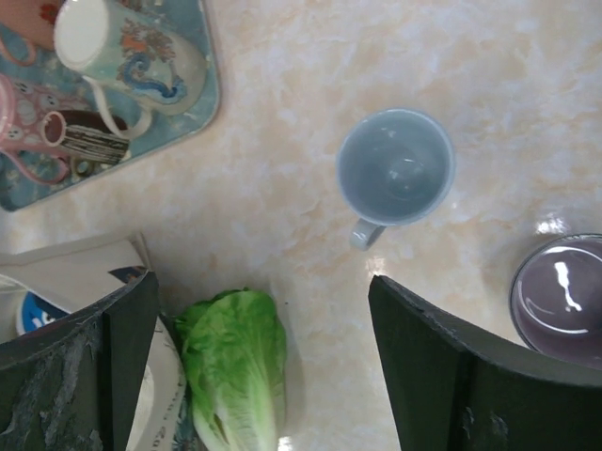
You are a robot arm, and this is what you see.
Question: Pushed sideways the short way to the frame's border, which border does the light blue mug at (395, 167) hit, right or left?
A. left
B. right
Answer: B. right

Question: When the light blue mug at (395, 167) is spotted before the purple mug at (591, 301) during a straight side-to-side glance across the photo, toward which side, left or right, is the glance moving?
A. left
B. right
Answer: B. right

Question: Which thirds line could the purple mug at (591, 301) reach without crossing the centre of the frame: right or left?
A. left
B. right
Answer: B. right

